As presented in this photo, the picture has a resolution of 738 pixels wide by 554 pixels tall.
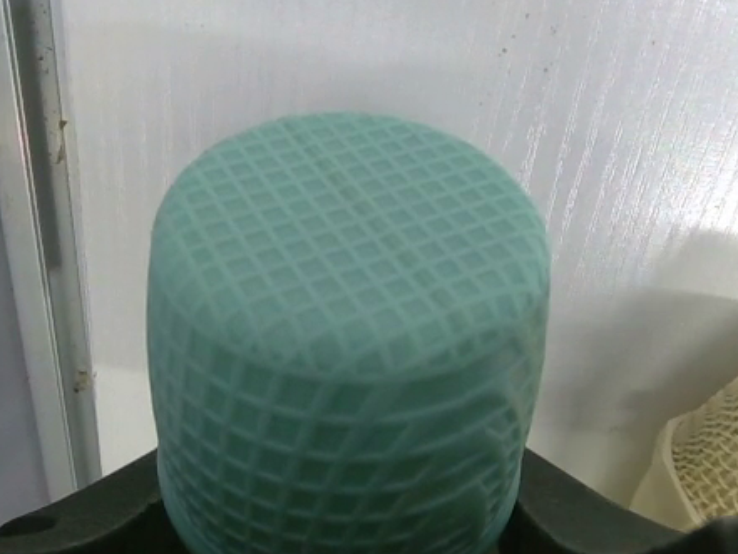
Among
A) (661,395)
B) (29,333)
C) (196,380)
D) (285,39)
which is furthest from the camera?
(29,333)

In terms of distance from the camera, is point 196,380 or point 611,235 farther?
point 611,235

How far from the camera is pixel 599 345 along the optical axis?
139 mm

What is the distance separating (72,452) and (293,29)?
0.148m

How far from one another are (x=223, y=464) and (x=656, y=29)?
98 mm

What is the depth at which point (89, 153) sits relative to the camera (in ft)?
0.453

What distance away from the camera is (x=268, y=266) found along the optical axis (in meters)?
0.064

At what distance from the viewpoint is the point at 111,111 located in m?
0.133

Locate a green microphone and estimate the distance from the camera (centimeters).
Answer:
(347,367), 5.9 centimeters

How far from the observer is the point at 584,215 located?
0.127 metres

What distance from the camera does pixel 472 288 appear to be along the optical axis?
2.56 inches

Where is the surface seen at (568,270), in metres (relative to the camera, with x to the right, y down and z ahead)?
(0.040, -0.001, 0.132)

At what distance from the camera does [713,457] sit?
11.4cm

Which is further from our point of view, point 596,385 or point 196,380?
point 596,385

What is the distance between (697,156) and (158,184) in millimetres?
105

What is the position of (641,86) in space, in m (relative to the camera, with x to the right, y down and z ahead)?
(0.047, -0.033, 0.115)

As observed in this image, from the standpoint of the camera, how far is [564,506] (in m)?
0.080

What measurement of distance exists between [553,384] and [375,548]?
0.086 m
